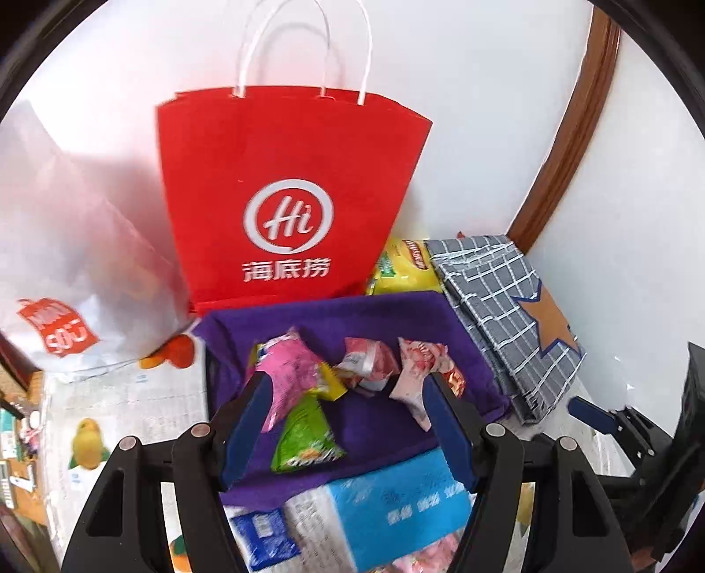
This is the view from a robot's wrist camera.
**Question:** Where along the depth axis is the spot at x=194, y=273, counting from the camera?
a. 138 millimetres
b. 251 millimetres
c. 454 millimetres
d. 821 millimetres
**Answer:** b. 251 millimetres

**Question:** Find the distance between the spot at x=308, y=515 and the camera.
a. 62 millimetres
b. 204 millimetres
c. 112 millimetres
d. 370 millimetres
**Answer:** b. 204 millimetres

**Question:** How far does the spot at x=395, y=498 lie from the point of view of this shot?
a. 438 millimetres
b. 281 millimetres
c. 181 millimetres
d. 681 millimetres
**Answer:** c. 181 millimetres

**Question:** Which is farther away in this picture, the spot at x=239, y=220 or the spot at x=545, y=239?
a. the spot at x=545, y=239
b. the spot at x=239, y=220
**Answer:** a. the spot at x=545, y=239

**Question:** For this image, determine the depth of the spot at x=461, y=195.
a. 447 millimetres
b. 138 millimetres
c. 249 millimetres
d. 77 millimetres
**Answer:** a. 447 millimetres

**Question:** please estimate depth for the spot at x=413, y=184
a. 397 millimetres
b. 788 millimetres
**Answer:** a. 397 millimetres

